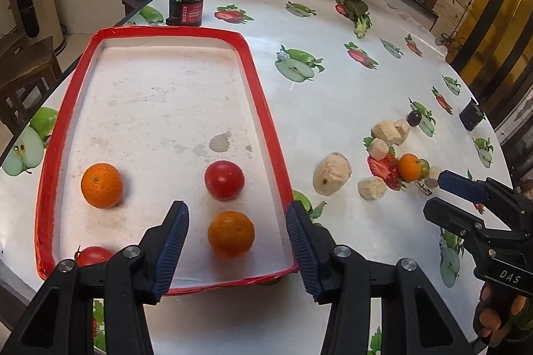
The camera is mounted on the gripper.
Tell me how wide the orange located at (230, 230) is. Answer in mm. 33 mm
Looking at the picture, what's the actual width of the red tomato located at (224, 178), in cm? 3.0 cm
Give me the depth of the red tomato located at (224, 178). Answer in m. 0.179 m
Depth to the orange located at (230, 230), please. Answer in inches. 6.1 in
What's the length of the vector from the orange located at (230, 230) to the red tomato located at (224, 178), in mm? 41 mm
